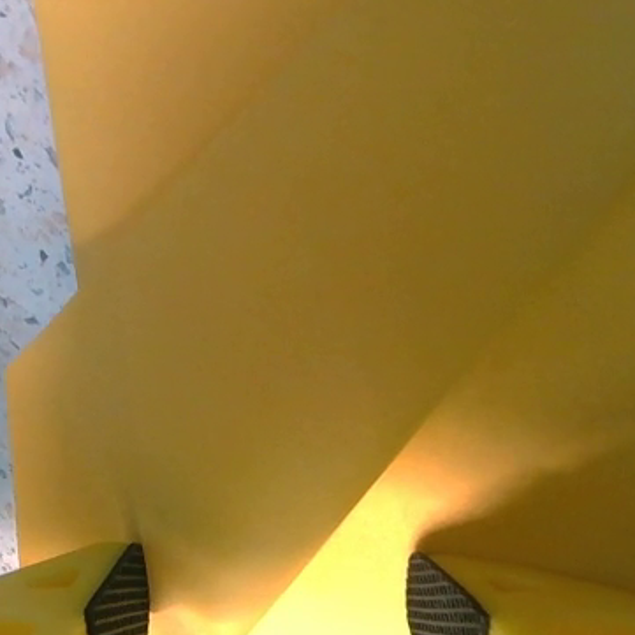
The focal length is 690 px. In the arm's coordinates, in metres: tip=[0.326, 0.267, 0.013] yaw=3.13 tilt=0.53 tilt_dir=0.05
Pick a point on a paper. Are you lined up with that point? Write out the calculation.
Paper: at (329, 245)
Where the gripper would land: (296, 562)
Error right in the image ≈ 0.003 m
Error up in the image ≈ 0.047 m
Image right, in the arm's axes = (cos(yaw), sin(yaw)) = (cos(3.13), sin(3.13)) = (-1.000, 0.012)
Image up, in the arm's axes = (-sin(yaw), cos(yaw)) = (-0.012, -1.000)
Move = error right · image right + error up · image up = 0.003 · (-1.000, 0.012) + 0.047 · (-0.012, -1.000) = (-0.004, -0.047) m
Goal = tip + move = (0.326, 0.267) + (-0.004, -0.047) = (0.322, 0.220) m
Distance to move = √((-0.004)² + (-0.047)²) = 0.047 m
Lined up (within 0.02 m)? 0.047 ≥ 0.02, so no
